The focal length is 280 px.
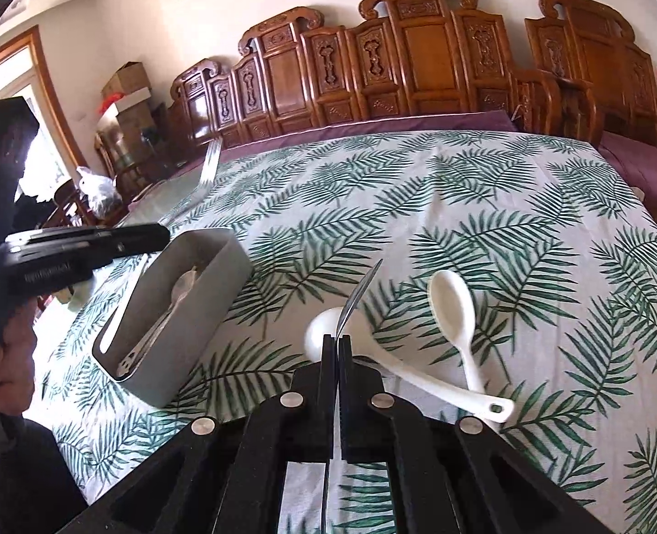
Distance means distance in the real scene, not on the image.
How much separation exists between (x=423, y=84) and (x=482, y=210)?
980 millimetres

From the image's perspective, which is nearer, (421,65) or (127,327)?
(127,327)

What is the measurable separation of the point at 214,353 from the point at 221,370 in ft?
0.081

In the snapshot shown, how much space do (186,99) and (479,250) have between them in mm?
2005

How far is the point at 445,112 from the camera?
965 millimetres

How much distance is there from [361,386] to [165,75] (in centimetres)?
229.5

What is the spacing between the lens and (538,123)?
533 millimetres

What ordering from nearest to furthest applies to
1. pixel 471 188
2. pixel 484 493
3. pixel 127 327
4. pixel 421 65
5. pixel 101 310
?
pixel 484 493, pixel 127 327, pixel 471 188, pixel 101 310, pixel 421 65

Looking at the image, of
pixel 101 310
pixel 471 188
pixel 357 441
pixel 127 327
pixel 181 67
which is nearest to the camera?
pixel 357 441

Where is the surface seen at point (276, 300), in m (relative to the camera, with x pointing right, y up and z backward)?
(-0.052, -0.033, -0.277)

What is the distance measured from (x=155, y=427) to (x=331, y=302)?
0.690 feet

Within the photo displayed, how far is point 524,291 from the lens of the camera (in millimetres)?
198

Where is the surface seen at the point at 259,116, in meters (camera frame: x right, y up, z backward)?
(-0.377, 0.823, -1.351)

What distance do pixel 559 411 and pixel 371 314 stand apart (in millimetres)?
170

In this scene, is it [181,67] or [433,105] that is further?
[181,67]

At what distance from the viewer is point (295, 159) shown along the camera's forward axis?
0.591 metres

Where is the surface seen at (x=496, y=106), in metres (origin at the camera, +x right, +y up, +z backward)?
(0.670, 0.657, -0.856)

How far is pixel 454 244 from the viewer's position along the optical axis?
0.859 ft

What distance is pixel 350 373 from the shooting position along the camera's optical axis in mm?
95

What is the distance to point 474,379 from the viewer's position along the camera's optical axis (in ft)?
0.524

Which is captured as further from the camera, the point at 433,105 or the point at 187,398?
the point at 433,105

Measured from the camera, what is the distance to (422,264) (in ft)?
0.840

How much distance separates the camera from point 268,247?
0.346 metres
